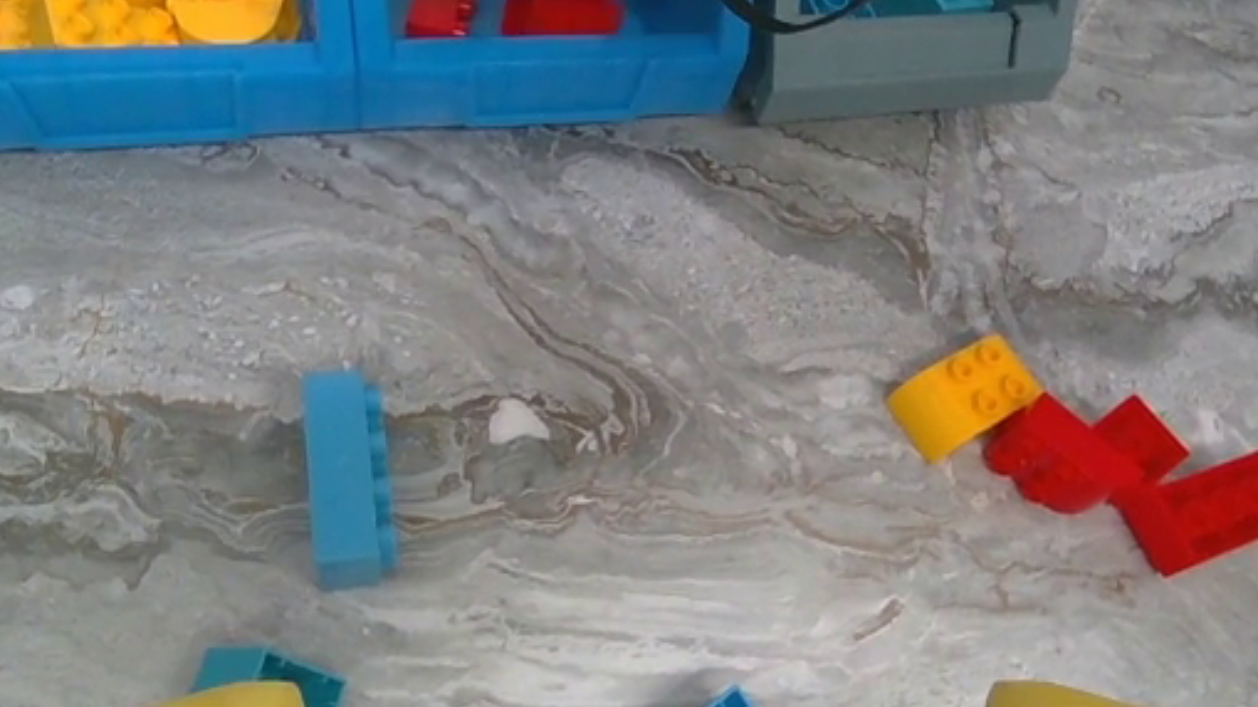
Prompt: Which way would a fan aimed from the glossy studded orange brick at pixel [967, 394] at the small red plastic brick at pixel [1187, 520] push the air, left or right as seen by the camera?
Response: Right

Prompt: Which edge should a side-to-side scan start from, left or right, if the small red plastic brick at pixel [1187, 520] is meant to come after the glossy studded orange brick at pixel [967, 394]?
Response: Left

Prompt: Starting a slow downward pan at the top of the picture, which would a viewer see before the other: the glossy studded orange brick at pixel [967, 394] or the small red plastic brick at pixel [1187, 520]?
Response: The glossy studded orange brick

